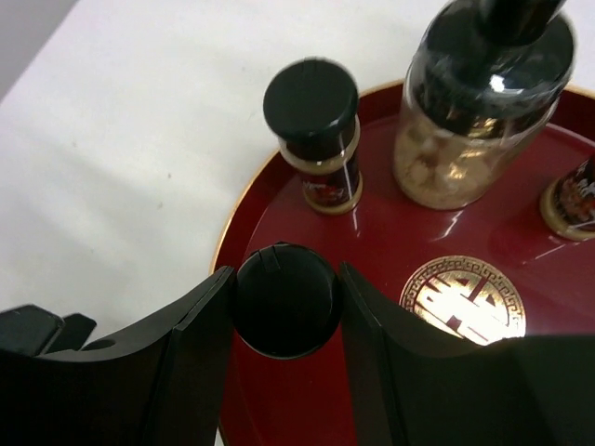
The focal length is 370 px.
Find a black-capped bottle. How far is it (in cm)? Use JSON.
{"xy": [315, 136], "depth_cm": 15.1}
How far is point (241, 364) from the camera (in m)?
0.231
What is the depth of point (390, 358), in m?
0.065
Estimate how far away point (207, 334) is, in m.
0.102
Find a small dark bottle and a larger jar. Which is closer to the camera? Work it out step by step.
Small dark bottle: at (572, 200), depth ≈ 19.5 cm
Larger jar: at (483, 98), depth ≈ 13.6 cm
Compare the depths: 13.6 < 19.5
Answer: larger jar
